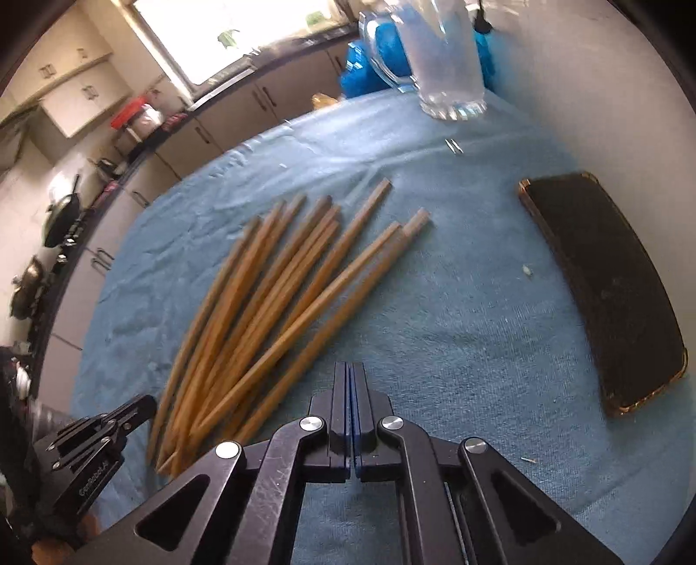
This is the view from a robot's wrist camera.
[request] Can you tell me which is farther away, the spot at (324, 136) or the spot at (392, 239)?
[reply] spot at (324, 136)
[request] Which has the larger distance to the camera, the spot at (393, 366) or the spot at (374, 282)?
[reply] spot at (374, 282)
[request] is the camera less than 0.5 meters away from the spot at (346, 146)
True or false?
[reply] True.
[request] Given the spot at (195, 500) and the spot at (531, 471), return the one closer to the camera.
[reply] spot at (195, 500)
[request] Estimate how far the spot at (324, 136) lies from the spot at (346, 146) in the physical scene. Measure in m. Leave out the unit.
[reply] 0.063
